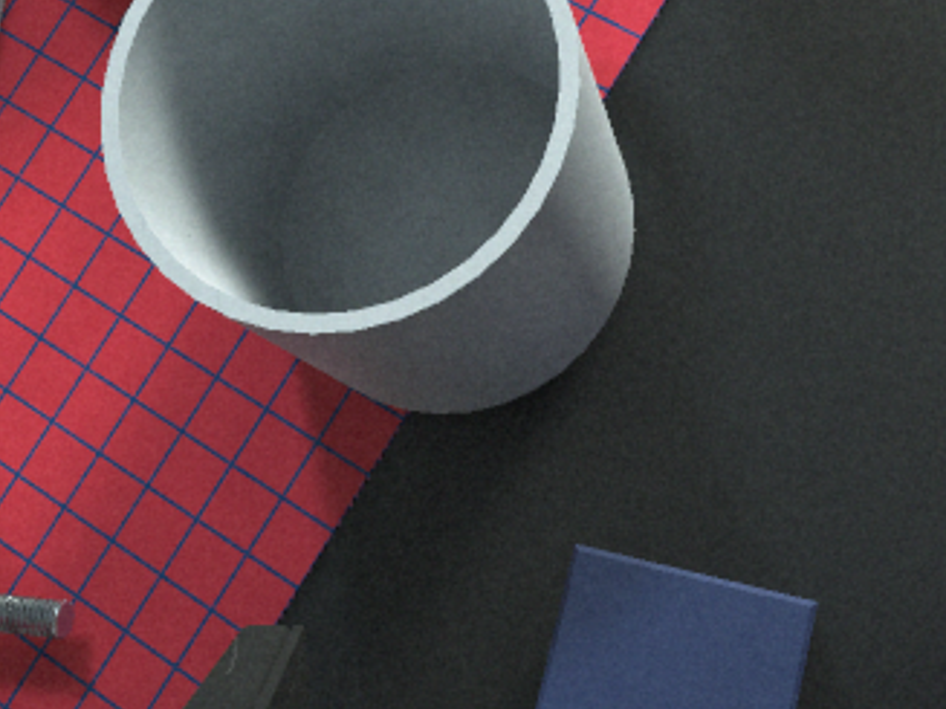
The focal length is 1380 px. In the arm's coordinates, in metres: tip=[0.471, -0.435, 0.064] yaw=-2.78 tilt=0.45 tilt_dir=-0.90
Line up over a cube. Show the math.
Cube: pixel (669, 698)
Where the gripper would land: (695, 672)
Error right in the picture ≈ -0.004 m
Error up in the picture ≈ -0.004 m
Picture right, in the arm's axes = (cos(yaw), sin(yaw)) = (cos(-2.78), sin(-2.78)) = (-0.935, -0.354)
Picture up, in the arm's axes = (-sin(yaw), cos(yaw)) = (0.354, -0.935)
Move = error right × picture right + error up × picture up = -0.004 × (-0.935, -0.354) + (-0.004) × (0.354, -0.935) = (0.002, 0.005) m
Target = tip + move = (0.471, -0.435) + (0.002, 0.005) = (0.473, -0.430) m
Length of the move = √(0.002² + 0.005²) = 0.005 m
Lined up before moving (within 0.02 m)? 0.005 < 0.02, so yes
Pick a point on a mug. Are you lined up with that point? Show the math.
Mug: pixel (380, 125)
Where the gripper would land: (695, 672)
Error right in the picture ≈ -0.065 m
Error up in the picture ≈ 0.113 m
Picture right, in the arm's axes = (cos(yaw), sin(yaw)) = (cos(-2.78), sin(-2.78)) = (-0.935, -0.354)
Picture up, in the arm's axes = (-sin(yaw), cos(yaw)) = (0.354, -0.935)
Move = error right × picture right + error up × picture up = -0.065 × (-0.935, -0.354) + 0.113 × (0.354, -0.935) = (0.101, -0.083) m
Target = tip + move = (0.471, -0.435) + (0.101, -0.083) = (0.572, -0.518) m
Length of the move = √(0.101² + (-0.083)²) = 0.131 m
Lined up (within 0.02 m)? 0.131 ≥ 0.02, so no
